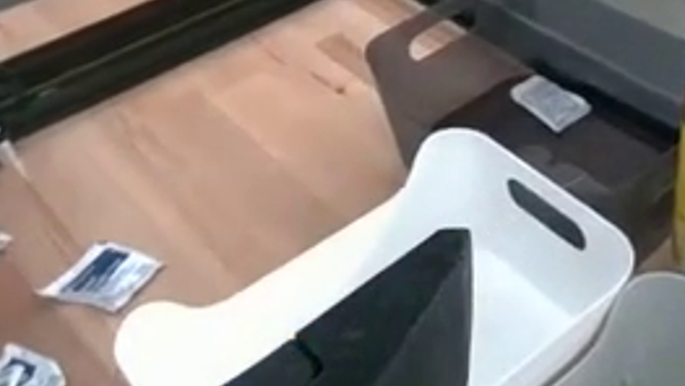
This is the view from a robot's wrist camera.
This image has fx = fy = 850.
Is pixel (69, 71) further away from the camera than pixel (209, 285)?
yes
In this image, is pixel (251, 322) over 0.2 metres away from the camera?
yes
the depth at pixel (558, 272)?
0.432 metres
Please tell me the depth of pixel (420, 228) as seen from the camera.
0.462 metres
